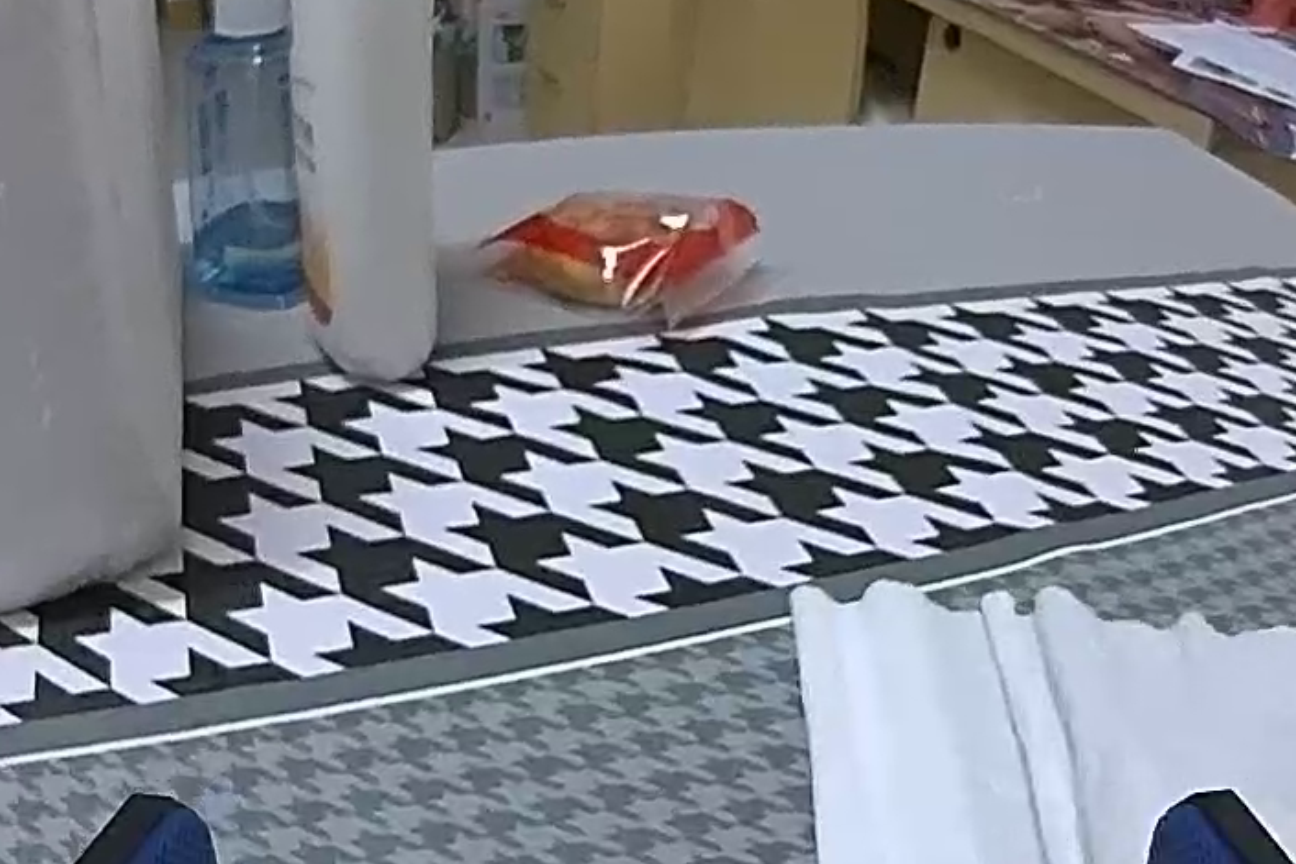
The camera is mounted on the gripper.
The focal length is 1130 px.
> To hide the tissues, which half of the photo should you cover, the right or left?
Right
> Sliding the red snack packet @ (626, 252) straight sideways in the image until it meets the tissues, which direction would it travel: left or right?
Right
> Dragging a cursor across the photo from the left edge to the right edge, which would it pass first, the red snack packet @ (626, 252) or the red-capped lotion bottle @ (360, 77)?
The red-capped lotion bottle
> Suppose a toy car drives from the blue spray bottle @ (241, 151) straight to the photo's left side. Does it have to cross the middle of the photo?
No
